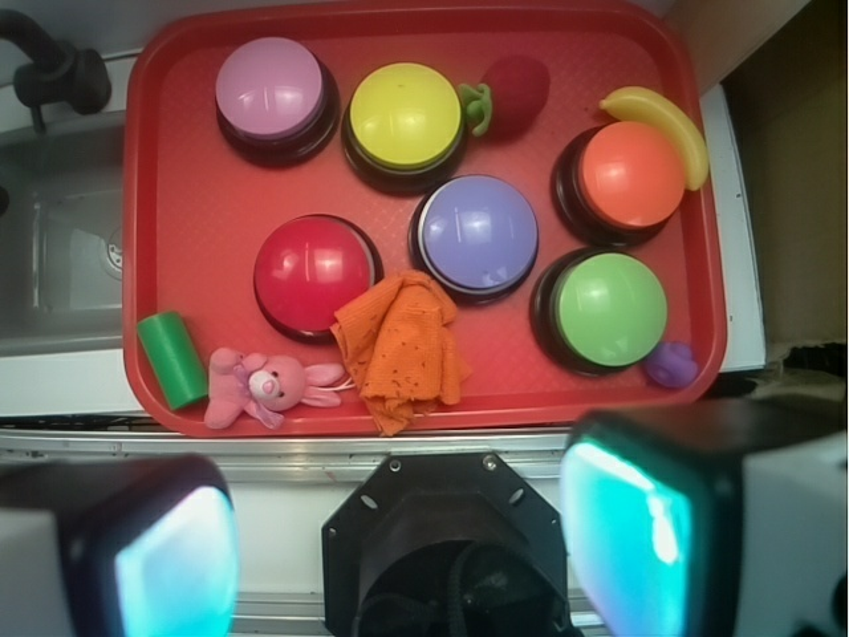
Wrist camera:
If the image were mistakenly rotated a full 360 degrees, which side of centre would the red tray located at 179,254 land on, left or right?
left
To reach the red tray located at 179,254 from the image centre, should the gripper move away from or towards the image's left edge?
towards
